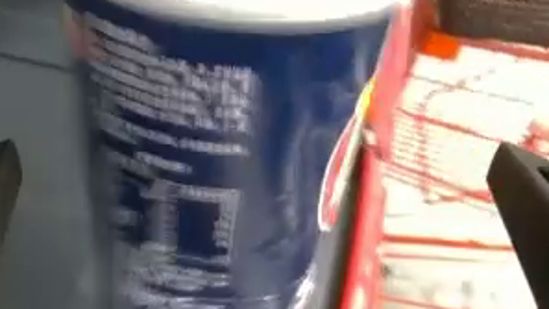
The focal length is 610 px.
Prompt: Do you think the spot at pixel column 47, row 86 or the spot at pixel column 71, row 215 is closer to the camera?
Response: Looking at the spot at pixel column 47, row 86 and the spot at pixel column 71, row 215, what sits nearer the lens is the spot at pixel column 71, row 215.

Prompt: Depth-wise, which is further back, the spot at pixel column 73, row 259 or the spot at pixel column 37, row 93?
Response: Checking the spot at pixel column 73, row 259 against the spot at pixel column 37, row 93, the farther from the camera turns out to be the spot at pixel column 37, row 93.

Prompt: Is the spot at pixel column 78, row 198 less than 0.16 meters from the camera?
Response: No.

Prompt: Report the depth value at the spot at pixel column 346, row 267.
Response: The spot at pixel column 346, row 267 sits 0.348 meters from the camera.

